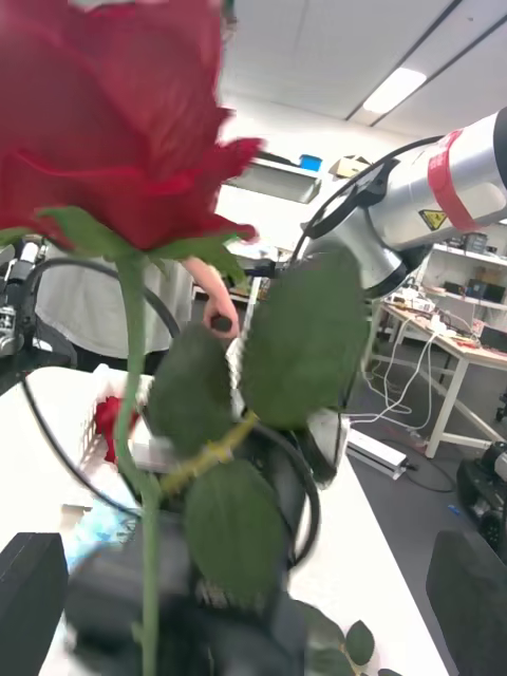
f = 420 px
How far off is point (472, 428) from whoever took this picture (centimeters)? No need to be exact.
302 centimeters
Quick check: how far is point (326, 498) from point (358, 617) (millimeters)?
235 millimeters
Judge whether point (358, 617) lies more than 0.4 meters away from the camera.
yes
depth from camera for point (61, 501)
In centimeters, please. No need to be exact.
59 centimeters
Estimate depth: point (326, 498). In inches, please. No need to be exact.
29 inches
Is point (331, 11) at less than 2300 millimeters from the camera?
no
